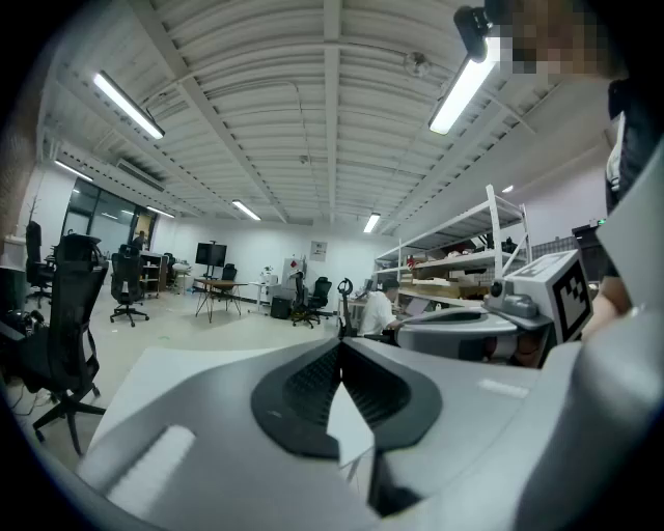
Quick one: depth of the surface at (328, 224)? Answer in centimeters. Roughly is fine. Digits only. 484
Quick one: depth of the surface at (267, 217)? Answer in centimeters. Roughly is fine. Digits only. 487
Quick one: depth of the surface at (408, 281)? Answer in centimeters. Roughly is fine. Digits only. 242
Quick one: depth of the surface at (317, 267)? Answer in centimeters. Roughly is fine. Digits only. 460
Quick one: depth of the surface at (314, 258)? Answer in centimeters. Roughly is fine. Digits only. 464
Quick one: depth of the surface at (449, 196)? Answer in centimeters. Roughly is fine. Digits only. 234
